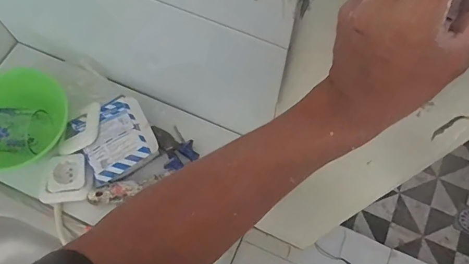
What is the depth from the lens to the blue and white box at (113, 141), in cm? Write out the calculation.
Edges: (65, 137), (136, 100)
Physical size across the view ≈ 12.7 cm
Apparent size = √((136 − 65)² + (137 − 100)²) = 80 px
Focal length ≈ 390 px
Distance = focal length × physical size / apparent size = 390 × 12.7 / 80 = 61.9 cm
